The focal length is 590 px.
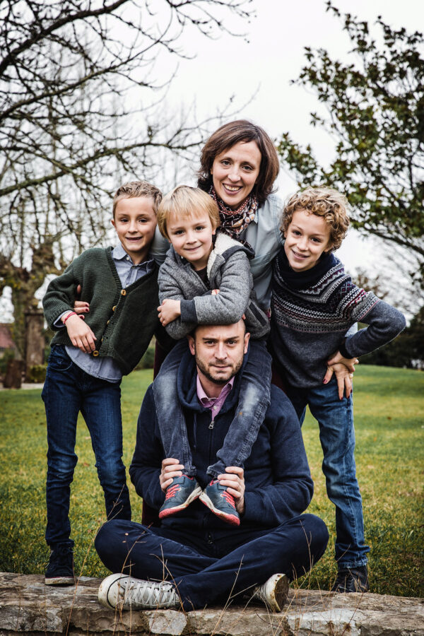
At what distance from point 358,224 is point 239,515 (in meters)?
9.80

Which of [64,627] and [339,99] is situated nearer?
[64,627]

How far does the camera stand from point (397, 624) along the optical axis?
8.73ft

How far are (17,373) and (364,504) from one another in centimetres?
1558

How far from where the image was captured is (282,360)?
3453 mm

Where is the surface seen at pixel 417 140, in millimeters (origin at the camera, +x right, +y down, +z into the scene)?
(4617, -3981, 13344)

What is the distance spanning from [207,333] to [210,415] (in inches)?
17.4

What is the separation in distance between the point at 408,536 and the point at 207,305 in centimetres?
319

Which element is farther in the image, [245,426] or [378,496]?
[378,496]

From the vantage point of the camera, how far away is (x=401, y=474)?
7645mm

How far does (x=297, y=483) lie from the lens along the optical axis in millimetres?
3027

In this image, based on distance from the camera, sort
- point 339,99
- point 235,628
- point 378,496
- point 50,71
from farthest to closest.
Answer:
point 339,99 → point 50,71 → point 378,496 → point 235,628

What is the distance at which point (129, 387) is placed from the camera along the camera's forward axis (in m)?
19.7

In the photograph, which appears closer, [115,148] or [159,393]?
[159,393]

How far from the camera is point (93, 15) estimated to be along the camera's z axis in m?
7.88

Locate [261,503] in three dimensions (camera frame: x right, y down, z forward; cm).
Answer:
(24, 91, 292)

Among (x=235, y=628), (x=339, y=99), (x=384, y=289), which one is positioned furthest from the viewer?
(x=384, y=289)

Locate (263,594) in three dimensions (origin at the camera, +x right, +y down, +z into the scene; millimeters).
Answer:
(234, 1263, 2709)

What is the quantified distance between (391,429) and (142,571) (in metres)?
9.69

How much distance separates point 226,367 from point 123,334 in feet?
2.28

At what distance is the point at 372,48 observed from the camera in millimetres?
13320

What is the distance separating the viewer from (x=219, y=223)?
3209mm

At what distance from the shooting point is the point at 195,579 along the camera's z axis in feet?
8.95
